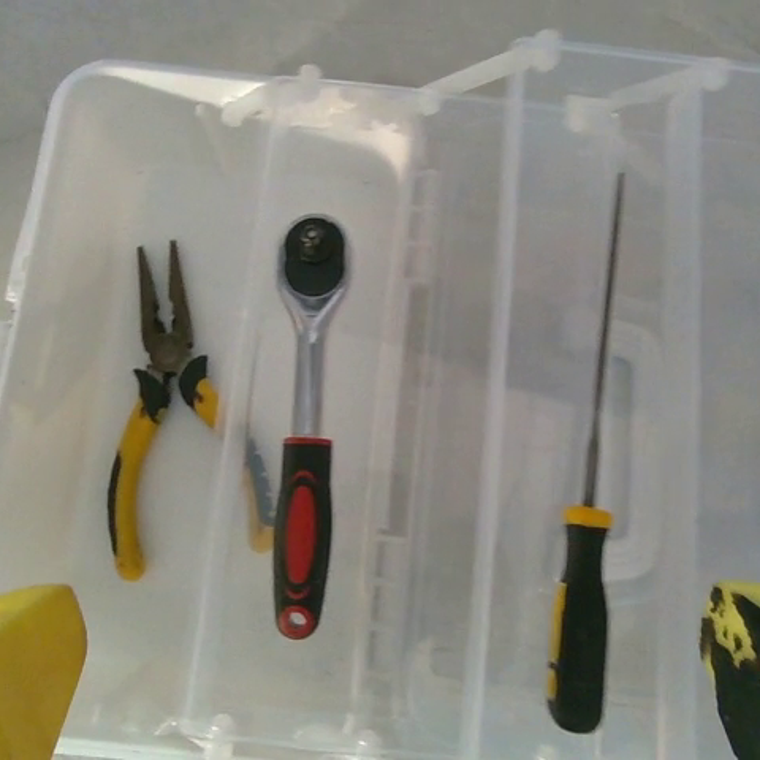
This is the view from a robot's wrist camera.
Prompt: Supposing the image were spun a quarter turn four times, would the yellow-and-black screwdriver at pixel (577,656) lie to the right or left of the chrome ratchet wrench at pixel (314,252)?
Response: Right

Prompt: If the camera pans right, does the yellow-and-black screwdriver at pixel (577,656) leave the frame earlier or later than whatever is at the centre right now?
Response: Later

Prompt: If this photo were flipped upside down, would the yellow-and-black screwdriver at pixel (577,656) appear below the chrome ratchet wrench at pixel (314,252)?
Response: No

